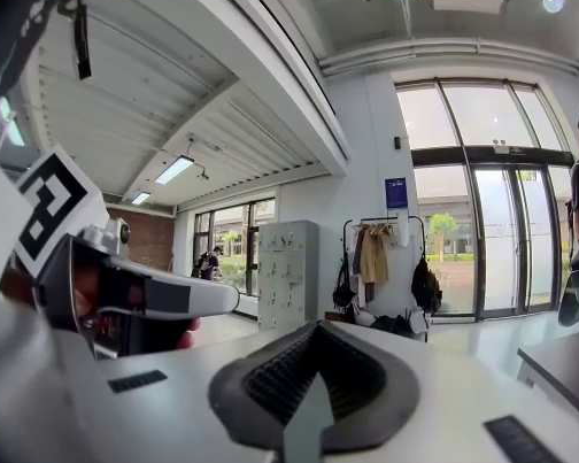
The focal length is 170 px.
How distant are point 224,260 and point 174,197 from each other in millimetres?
2618

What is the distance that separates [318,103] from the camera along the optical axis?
1656mm

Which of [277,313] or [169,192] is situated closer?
[277,313]

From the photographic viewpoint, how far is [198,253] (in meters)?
5.489

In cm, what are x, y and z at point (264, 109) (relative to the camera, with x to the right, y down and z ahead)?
(-31.9, -138.5, 178.3)

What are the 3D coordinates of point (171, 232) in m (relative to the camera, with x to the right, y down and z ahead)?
(-4.398, 0.027, 6.044)

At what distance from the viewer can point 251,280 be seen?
4.000 m

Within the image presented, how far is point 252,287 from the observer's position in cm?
395.3

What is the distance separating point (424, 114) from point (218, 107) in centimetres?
334.4

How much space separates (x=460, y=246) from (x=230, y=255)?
16.065 feet

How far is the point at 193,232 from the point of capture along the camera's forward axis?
5713 millimetres

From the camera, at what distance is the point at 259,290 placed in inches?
110.69

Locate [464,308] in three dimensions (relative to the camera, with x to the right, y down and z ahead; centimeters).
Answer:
(258.3, 117.7, 168.7)

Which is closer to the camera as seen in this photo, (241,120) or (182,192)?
(241,120)

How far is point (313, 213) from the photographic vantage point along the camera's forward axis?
2.964 meters

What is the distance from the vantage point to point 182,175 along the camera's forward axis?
3.491 metres

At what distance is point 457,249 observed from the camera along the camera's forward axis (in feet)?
6.138

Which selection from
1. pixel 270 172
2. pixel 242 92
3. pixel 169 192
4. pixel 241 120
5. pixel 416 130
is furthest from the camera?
pixel 169 192

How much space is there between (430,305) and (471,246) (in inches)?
50.96

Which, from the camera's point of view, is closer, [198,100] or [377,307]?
[198,100]

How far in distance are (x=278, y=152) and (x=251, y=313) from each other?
10.446 ft

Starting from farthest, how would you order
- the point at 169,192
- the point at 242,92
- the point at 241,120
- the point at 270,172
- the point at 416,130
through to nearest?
the point at 169,192, the point at 270,172, the point at 416,130, the point at 241,120, the point at 242,92

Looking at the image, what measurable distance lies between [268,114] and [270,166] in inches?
51.32
